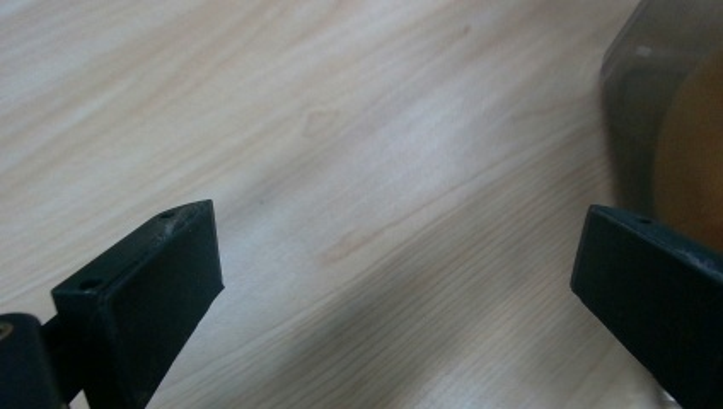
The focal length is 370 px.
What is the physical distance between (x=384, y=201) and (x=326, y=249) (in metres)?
0.034

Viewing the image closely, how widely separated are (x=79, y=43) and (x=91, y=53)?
0.011m

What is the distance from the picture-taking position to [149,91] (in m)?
0.187

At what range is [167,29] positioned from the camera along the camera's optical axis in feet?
0.661

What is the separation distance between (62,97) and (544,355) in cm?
25.4

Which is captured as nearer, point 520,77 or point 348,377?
point 348,377

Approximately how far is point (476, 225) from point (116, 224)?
0.523ft

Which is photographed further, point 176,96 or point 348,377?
point 176,96

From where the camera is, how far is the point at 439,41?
7.96 inches

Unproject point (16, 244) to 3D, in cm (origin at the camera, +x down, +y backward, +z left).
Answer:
(1.7, -15.8, 14.9)

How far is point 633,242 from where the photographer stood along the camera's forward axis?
0.074 meters

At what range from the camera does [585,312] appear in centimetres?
15.3

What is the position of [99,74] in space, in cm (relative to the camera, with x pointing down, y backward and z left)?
(-6.8, -19.0, 13.6)

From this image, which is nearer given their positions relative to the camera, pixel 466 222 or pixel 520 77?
pixel 466 222

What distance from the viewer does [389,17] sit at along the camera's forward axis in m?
0.208

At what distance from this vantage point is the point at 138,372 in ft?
0.205

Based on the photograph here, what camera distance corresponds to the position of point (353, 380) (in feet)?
0.467

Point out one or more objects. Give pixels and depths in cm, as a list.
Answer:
- box wall (636, 103): 19.1 cm
